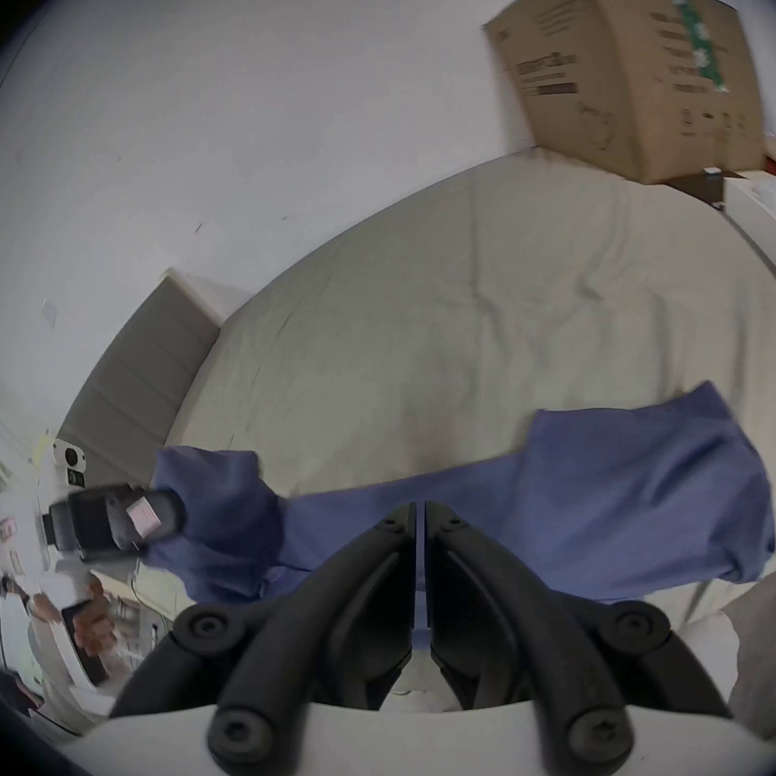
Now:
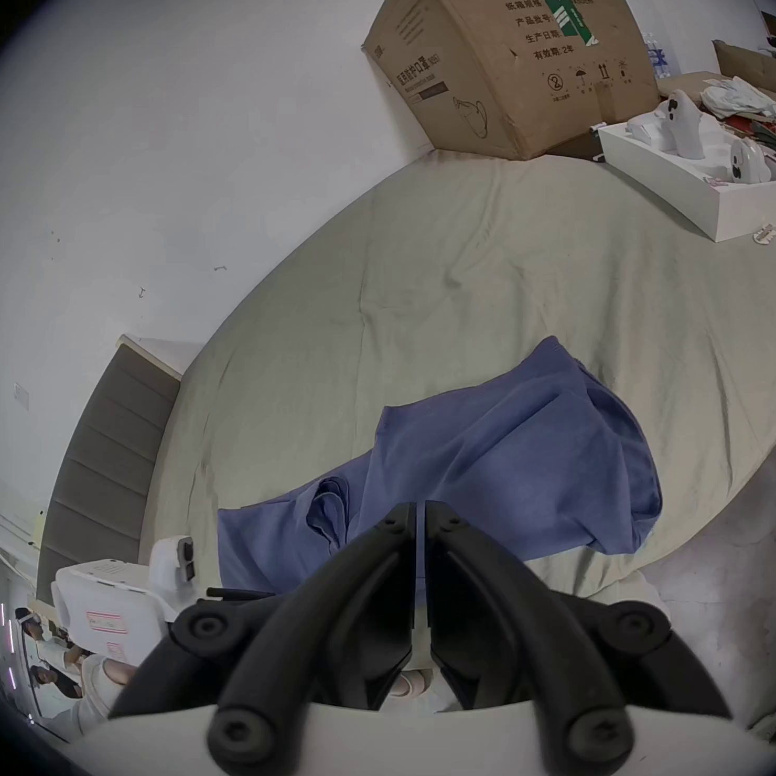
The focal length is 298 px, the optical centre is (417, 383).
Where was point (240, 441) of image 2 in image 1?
[304, 407]
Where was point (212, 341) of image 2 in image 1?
[266, 291]
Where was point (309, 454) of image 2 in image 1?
[409, 444]
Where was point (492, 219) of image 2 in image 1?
[622, 238]
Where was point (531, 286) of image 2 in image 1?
[671, 319]
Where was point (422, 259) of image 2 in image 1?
[548, 258]
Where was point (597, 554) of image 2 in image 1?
[716, 584]
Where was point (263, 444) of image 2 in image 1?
[340, 419]
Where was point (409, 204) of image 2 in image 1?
[519, 196]
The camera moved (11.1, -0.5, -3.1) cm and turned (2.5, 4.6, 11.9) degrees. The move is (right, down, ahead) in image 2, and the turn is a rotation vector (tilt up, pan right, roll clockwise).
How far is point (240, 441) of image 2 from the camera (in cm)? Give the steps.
Same point in image 1: (304, 407)
Lens distortion: too large to triangulate
Depth ~ 45.3 cm
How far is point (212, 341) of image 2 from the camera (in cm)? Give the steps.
Same point in image 1: (266, 291)
Lens distortion: too large to triangulate
Depth ~ 104.2 cm
